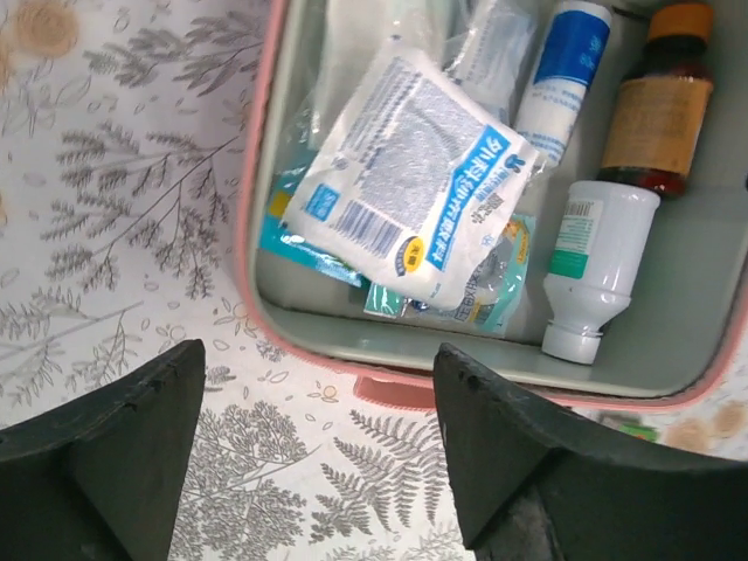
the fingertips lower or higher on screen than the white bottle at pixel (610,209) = lower
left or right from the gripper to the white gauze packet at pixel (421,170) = right
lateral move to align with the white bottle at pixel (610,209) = 15.6 cm right
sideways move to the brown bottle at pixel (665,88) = 18.3 cm right
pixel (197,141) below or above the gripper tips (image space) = above
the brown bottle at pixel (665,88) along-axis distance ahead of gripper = 16.7 cm
